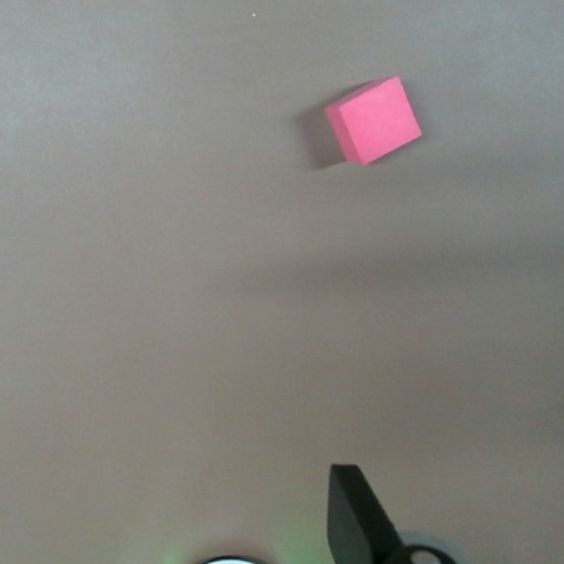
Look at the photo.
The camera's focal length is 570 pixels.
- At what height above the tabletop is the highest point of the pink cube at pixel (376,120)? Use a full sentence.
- Measured up from the tabletop, the highest point of the pink cube at pixel (376,120) is at 2.3 in.
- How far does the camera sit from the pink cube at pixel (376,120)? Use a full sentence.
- From the look of it, the pink cube at pixel (376,120) is 20.5 in from the camera.
